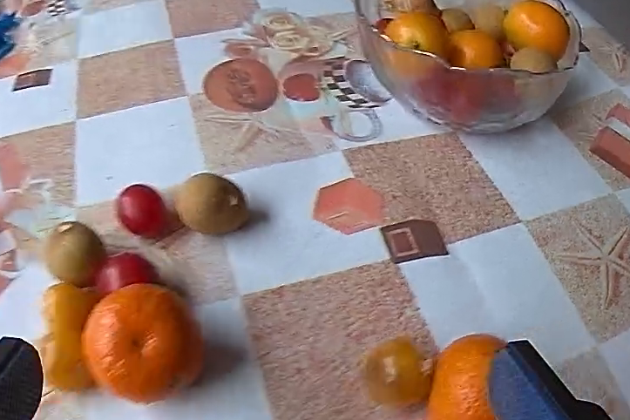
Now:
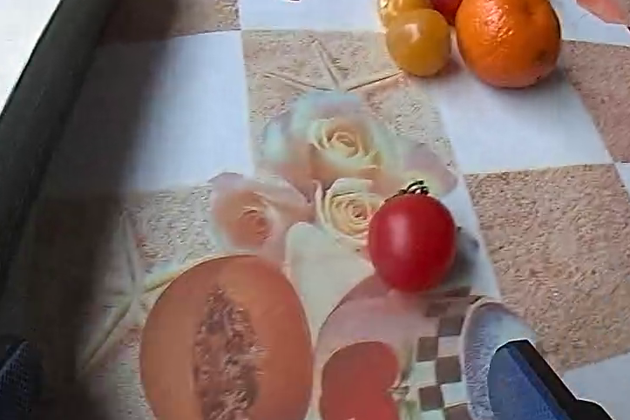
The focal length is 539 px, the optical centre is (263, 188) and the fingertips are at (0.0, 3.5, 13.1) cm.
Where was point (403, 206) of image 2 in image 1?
out of view
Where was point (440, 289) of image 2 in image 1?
out of view
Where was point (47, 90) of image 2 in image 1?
out of view
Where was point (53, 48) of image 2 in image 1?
out of view
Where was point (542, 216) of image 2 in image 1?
out of view
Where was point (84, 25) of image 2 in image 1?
out of view
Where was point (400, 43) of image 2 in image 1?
[47, 361]
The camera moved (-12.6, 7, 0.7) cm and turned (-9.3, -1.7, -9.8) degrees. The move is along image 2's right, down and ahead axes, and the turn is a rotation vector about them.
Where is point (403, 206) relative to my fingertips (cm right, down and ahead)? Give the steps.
Match in image 1: out of view, so can't triangulate
Depth by eye ≈ 12.8 cm
Right of the camera = (x - centre x) * depth / focal length = (403 - 263) * 12.8 / 539 = 3.3 cm
Down from the camera = (y - centre y) * depth / focal length = (206 - 188) * 12.8 / 539 = 0.4 cm
Offset = (right, down, depth) - fingertips = (3.3, 0.4, 12.8) - (0.0, 3.5, 13.1) = (3.3, -3.1, -0.3) cm
Between the fingers? no
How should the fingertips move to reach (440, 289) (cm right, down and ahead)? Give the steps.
Match in image 1: out of view, so can't triangulate
Depth by eye ≈ 13.6 cm
Right of the camera ≈ 4.7 cm
Down from the camera ≈ 2.7 cm
Offset = (right, down, depth) - fingertips = (4.7, 2.7, 13.6) - (0.0, 3.5, 13.1) = (4.7, -0.8, 0.5) cm
Between the fingers? maybe
